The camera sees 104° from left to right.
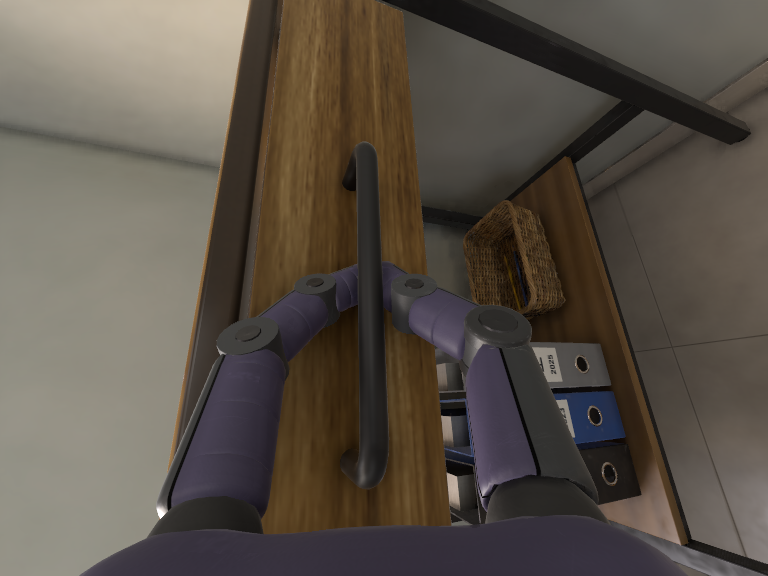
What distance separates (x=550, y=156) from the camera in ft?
2.70

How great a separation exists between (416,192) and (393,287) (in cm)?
9.8

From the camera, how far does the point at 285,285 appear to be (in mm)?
141

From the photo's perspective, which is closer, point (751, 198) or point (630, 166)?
point (751, 198)

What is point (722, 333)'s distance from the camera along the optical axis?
26.71 inches

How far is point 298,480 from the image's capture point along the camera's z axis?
11.8 cm

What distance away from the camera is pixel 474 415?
0.231 feet

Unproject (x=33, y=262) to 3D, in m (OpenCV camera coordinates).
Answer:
(-0.707, -0.051, 0.610)

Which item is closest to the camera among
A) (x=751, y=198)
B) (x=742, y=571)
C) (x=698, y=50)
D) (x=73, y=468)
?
(x=742, y=571)

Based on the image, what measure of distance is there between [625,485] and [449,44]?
814 mm

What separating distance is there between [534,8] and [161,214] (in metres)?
0.86

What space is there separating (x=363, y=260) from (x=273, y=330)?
0.04m

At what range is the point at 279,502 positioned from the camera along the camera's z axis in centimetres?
11.3

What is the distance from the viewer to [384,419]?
101 mm

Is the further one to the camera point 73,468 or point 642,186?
point 642,186

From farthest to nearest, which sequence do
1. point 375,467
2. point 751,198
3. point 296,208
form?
point 751,198 → point 296,208 → point 375,467

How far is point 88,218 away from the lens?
2.191 feet

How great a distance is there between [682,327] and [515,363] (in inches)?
38.41

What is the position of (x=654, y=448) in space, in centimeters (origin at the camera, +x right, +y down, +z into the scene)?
(44.1, 26.2, 49.3)

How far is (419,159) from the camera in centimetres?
81.3

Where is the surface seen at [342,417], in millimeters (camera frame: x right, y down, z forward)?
(-18, 56, 130)

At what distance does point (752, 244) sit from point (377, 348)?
0.96m
